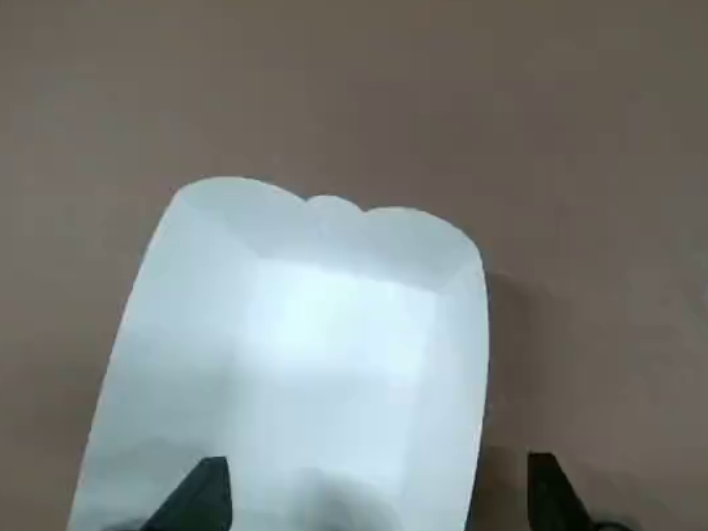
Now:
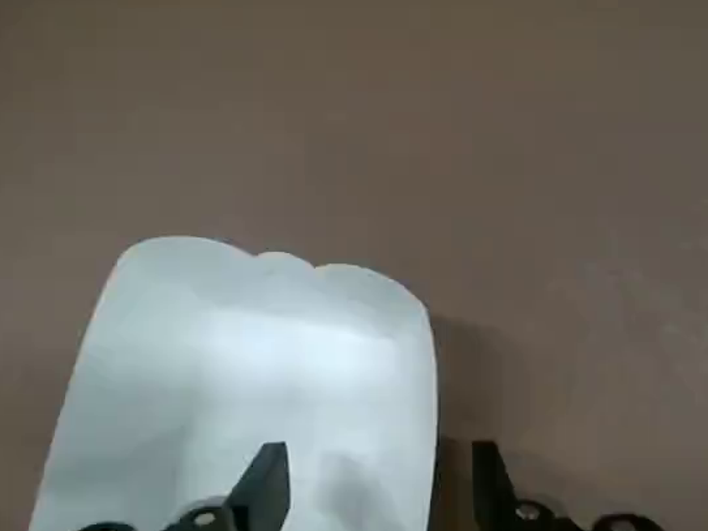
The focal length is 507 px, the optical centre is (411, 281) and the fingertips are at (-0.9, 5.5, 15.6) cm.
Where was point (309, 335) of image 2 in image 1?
[354, 291]
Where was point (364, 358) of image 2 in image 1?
[411, 320]
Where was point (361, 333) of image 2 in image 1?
[411, 287]
